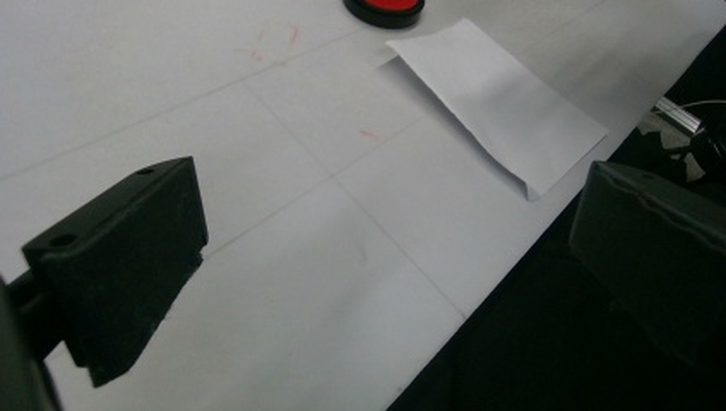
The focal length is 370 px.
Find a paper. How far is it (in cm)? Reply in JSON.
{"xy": [497, 103], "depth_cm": 27.8}
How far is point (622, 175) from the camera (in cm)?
6.6
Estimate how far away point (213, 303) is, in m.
0.17
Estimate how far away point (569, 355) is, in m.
0.21
